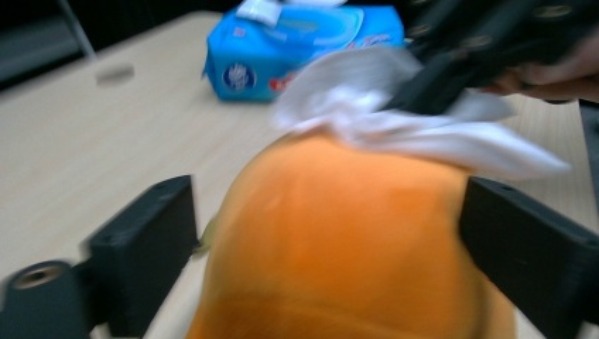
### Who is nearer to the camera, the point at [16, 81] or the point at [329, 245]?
point at [329, 245]

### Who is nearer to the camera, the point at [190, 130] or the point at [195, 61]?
point at [190, 130]

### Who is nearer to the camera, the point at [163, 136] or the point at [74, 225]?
point at [74, 225]

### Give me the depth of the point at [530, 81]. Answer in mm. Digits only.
130

